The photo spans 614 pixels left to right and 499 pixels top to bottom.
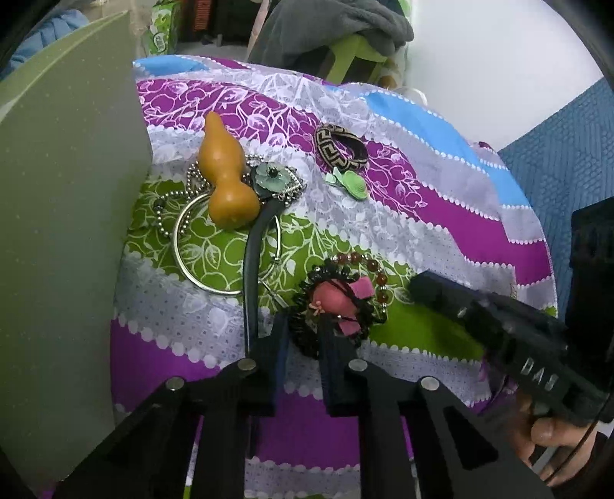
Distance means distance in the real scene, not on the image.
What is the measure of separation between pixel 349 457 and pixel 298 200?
169 mm

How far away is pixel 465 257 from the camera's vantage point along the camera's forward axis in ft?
0.692

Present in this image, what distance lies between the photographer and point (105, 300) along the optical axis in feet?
0.287

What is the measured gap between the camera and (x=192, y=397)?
0.060m

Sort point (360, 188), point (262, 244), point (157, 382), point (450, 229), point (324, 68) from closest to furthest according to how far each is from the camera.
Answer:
point (157, 382) → point (262, 244) → point (360, 188) → point (450, 229) → point (324, 68)

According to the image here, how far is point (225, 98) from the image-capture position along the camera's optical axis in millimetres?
152

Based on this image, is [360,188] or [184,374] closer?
[184,374]

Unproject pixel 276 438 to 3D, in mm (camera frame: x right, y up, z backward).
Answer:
(-14, -98, -101)

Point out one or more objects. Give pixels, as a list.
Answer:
- black beaded bracelet [307,330]

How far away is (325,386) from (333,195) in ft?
0.435

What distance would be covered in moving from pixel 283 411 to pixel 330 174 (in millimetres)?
164

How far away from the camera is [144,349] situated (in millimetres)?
96

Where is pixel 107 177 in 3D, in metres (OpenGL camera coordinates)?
(-0.089, 0.037, -0.076)

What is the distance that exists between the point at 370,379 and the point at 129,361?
0.116 metres

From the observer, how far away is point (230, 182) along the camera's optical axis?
0.120 metres

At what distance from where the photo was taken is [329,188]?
0.171m

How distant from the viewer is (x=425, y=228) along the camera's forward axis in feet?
0.618

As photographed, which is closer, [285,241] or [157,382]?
[157,382]
